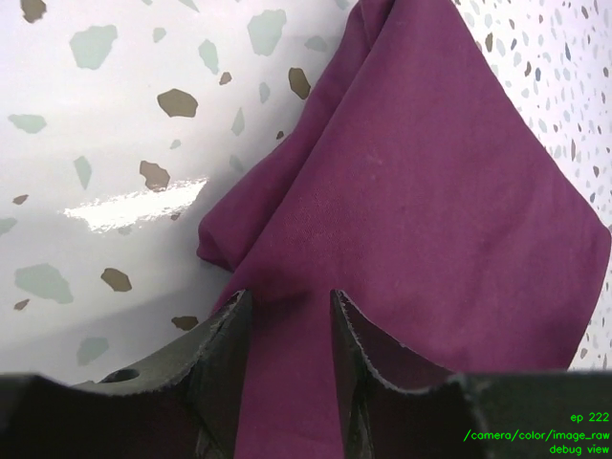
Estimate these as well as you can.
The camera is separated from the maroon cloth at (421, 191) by 18.9 cm.
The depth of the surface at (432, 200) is 19.6 cm.
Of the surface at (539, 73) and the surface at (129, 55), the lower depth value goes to the surface at (129, 55).
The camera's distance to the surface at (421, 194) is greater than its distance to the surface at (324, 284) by 2.8 cm.
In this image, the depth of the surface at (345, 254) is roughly 16.3 cm.
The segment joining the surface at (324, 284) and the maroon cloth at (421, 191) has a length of 7.2 cm.
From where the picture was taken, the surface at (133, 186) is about 17.1 cm away.
